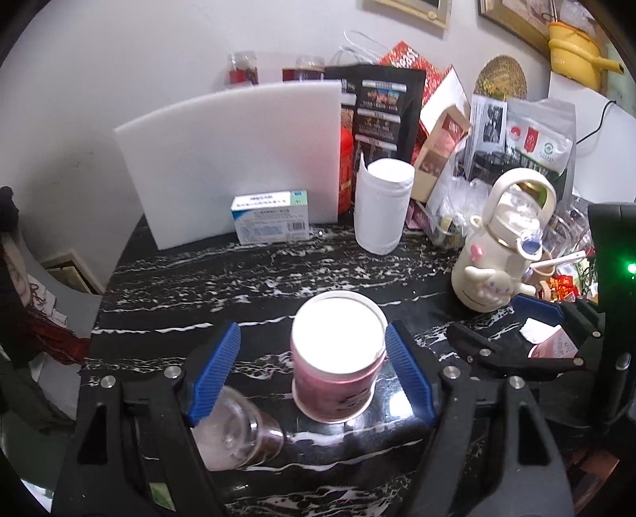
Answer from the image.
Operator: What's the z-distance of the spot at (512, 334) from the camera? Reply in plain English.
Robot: It's roughly 260 mm from the lens.
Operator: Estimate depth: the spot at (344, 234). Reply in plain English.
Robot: 433 mm, roughly.
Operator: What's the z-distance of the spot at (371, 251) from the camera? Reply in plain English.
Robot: 394 mm, roughly.
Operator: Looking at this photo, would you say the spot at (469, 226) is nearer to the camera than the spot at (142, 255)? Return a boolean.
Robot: true
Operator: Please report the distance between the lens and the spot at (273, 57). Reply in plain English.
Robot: Looks like 396 mm.
